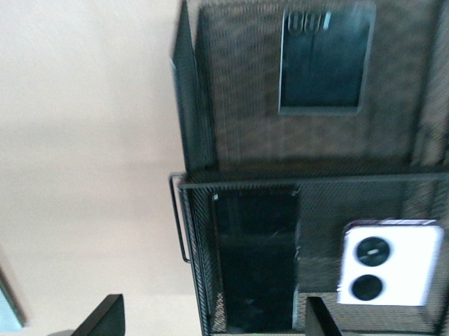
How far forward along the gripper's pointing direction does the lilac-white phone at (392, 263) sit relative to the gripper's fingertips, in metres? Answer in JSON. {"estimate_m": 0.105}
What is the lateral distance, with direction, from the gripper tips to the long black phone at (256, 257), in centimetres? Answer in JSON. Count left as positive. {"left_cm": -2.9}
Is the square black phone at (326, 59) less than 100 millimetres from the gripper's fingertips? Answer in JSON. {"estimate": false}
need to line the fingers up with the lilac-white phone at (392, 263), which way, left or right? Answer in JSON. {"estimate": "right"}
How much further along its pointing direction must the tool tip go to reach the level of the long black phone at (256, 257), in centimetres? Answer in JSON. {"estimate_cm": 11.8}
